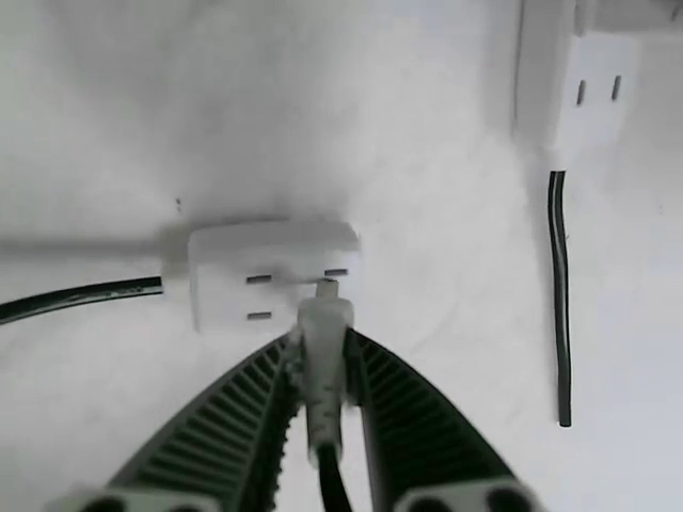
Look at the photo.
Let me know whether the plug located at (322,318) is farther from the camera than 62 millimeters.
Answer: Yes.
Which of the socket located at (257,257) and pixel (347,361) is at the greater distance from the camera?
Answer: The socket located at (257,257).
Pixel (41,335) — depth in millimeters? Roughly is fine.
Answer: 142 millimeters.
